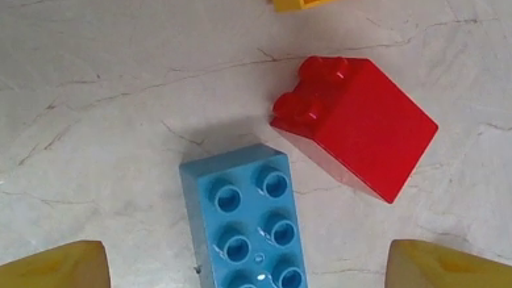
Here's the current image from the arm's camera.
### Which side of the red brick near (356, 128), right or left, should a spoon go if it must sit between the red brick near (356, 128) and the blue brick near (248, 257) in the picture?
Left.

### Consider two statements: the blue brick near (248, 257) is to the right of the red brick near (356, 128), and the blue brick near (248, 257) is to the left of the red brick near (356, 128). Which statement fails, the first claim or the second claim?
The first claim.

